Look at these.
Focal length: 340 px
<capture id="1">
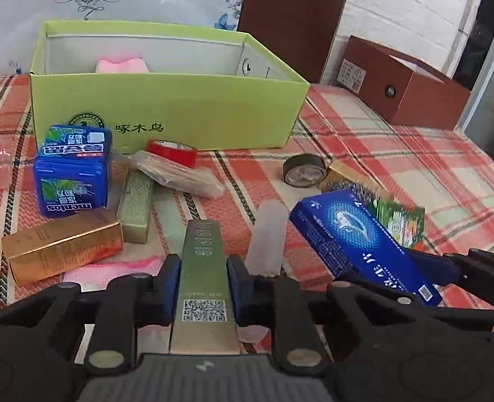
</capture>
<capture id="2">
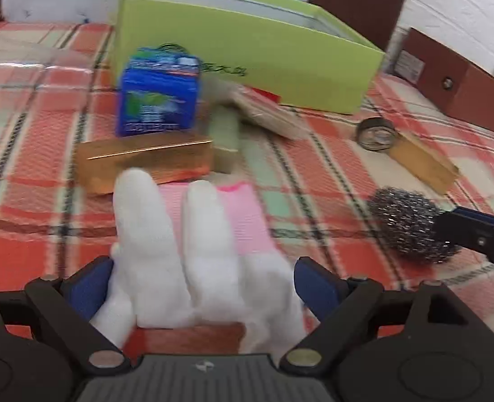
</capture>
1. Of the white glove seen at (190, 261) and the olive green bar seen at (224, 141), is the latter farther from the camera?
yes
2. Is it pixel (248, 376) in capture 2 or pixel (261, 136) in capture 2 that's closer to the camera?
Pixel (248, 376) in capture 2 is nearer.
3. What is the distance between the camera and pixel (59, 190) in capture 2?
Approximately 17.6 cm.
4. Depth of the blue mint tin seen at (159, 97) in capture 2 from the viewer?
Roughly 20.5 cm from the viewpoint.
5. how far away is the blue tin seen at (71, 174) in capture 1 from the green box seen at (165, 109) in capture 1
The distance is about 11.4 cm.
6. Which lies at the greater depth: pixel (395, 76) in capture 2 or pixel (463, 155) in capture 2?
Pixel (395, 76) in capture 2 is the farther one.
